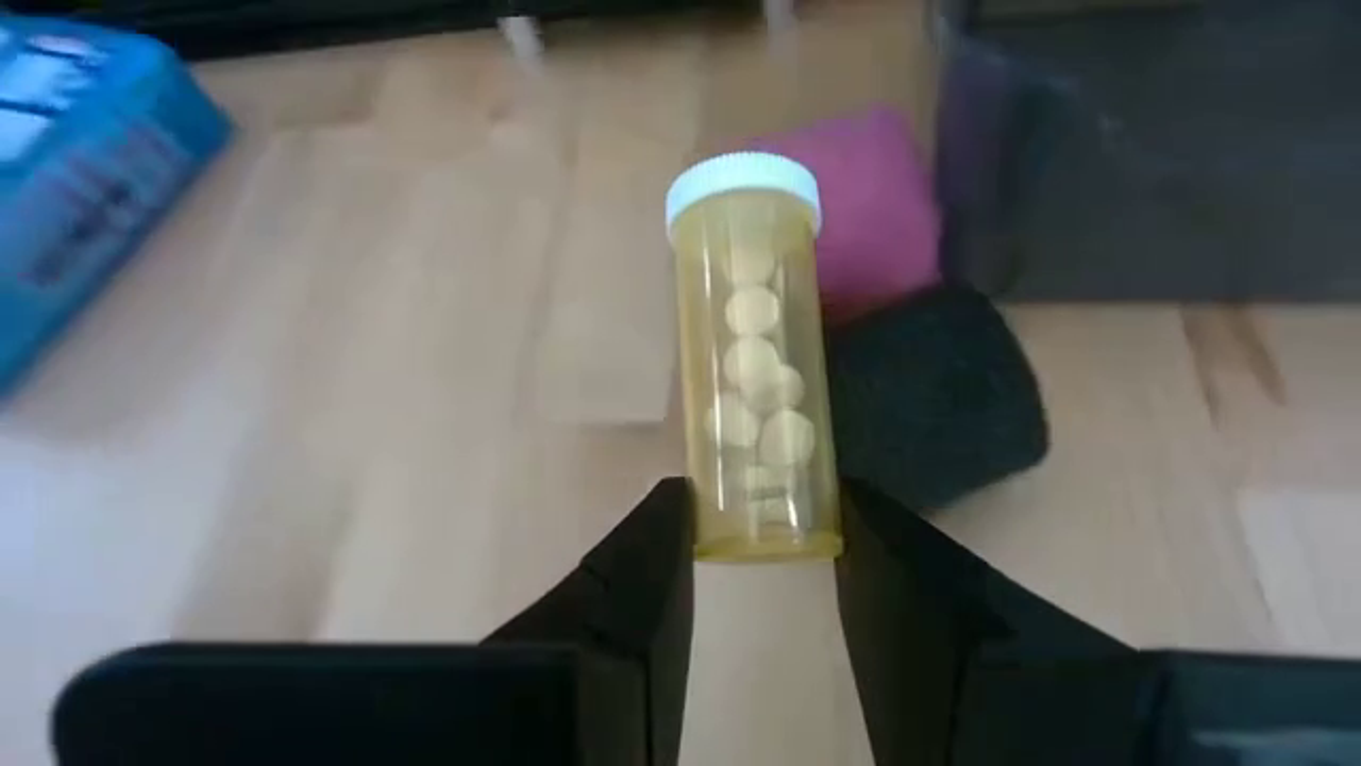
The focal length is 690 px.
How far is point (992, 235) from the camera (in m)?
0.19
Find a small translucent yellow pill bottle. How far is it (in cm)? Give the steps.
Location: (745, 211)
Endpoints: (739, 153), (765, 561)
Span in pixels = √((765 − 739)² + (561 − 153)²) = 409 px
Physical span ≈ 6.2 cm
Distance = focal length × physical span ÷ span in pixels = 690 × 6.2 ÷ 409 = 10.5 cm
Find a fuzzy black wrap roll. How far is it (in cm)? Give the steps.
Location: (938, 411)
Endpoints: (887, 307), (966, 492)
Span in pixels = √((966 − 887)² + (492 − 307)²) = 201 px
Physical span ≈ 4.9 cm
Distance = focal length × physical span ÷ span in pixels = 690 × 4.9 ÷ 201 = 16.8 cm
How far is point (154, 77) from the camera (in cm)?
28.1
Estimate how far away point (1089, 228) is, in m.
0.18
